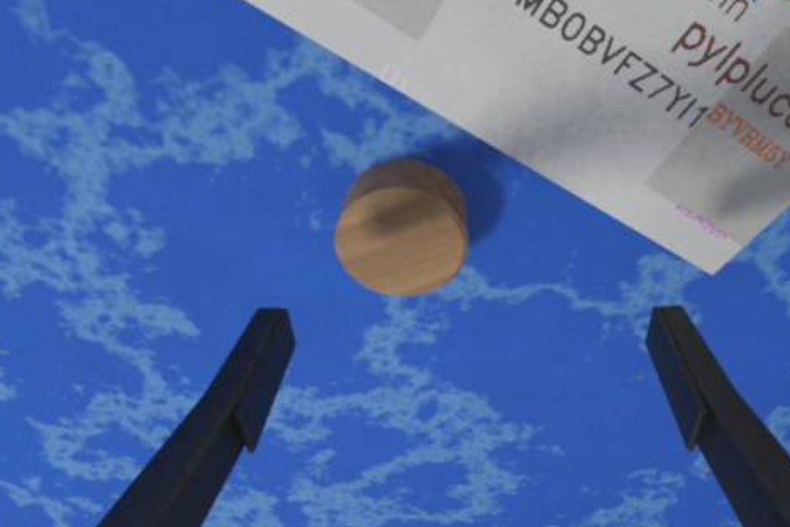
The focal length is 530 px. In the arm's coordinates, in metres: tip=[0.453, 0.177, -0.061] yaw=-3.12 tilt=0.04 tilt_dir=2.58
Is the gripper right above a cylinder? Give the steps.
Cylinder: at (402, 229)
Going straight down, the gripper lands at: (466, 237)
Offset right in the image ≈ -0.018 m
Offset up in the image ≈ 0.004 m
Image right, in the arm's axes = (cos(yaw), sin(yaw)) = (cos(-3.12), sin(-3.12)) = (-1.000, -0.022)
Image up, in the arm's axes = (-sin(yaw), cos(yaw)) = (0.022, -1.000)
Move = offset right × image right + offset up × image up = -0.018 × (-1.000, -0.022) + 0.004 × (0.022, -1.000) = (0.018, -0.004) m
Target = tip + move = (0.453, 0.177) + (0.018, -0.004) = (0.471, 0.173) m
Length of the move = √(0.018² + (-0.004)²) = 0.018 m
Lined up (within 0.02 m)? 0.018 < 0.02, so yes
